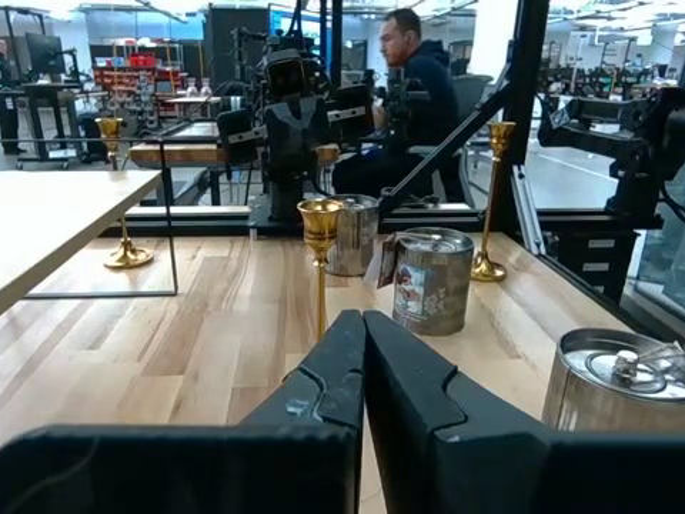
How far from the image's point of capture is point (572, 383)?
0.881 feet

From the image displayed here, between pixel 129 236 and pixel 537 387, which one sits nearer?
pixel 537 387

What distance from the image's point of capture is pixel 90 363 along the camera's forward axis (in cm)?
42.0

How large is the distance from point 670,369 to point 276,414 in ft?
0.89

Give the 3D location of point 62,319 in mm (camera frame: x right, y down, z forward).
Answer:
(-309, 68, 492)

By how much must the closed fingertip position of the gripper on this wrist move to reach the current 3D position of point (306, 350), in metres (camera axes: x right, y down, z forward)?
(-0.041, 0.071, 0.340)

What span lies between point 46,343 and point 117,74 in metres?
3.15

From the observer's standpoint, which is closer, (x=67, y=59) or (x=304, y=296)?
(x=304, y=296)

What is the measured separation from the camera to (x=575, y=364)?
0.27m

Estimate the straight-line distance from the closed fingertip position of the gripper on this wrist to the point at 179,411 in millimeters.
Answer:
307

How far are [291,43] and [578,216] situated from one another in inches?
21.62

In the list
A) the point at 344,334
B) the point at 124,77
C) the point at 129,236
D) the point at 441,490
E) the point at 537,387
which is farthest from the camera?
the point at 124,77

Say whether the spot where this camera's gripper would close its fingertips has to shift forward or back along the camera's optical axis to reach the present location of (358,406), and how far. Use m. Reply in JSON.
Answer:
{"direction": "back", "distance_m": 0.045}

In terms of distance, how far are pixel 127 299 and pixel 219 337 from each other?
0.15 metres

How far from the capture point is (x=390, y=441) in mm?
80

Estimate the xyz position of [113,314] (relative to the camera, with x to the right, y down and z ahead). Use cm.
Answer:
(-25.5, 6.4, 50.1)

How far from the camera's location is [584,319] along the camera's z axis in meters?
0.53

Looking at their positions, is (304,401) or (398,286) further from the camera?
(398,286)

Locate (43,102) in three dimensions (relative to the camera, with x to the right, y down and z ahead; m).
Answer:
(-2.004, -1.038, 2.997)

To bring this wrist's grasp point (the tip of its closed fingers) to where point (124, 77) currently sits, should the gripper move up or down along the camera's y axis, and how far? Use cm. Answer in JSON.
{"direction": "up", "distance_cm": 122.6}

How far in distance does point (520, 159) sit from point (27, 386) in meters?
0.73

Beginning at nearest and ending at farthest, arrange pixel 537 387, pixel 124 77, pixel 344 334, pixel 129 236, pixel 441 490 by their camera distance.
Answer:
pixel 441 490, pixel 344 334, pixel 537 387, pixel 129 236, pixel 124 77

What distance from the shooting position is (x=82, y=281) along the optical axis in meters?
0.57

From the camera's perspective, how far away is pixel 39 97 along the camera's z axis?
117.12 inches

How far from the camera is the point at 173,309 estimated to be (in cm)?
51.8

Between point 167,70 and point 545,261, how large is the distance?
309.2 centimetres

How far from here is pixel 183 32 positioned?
3.09m
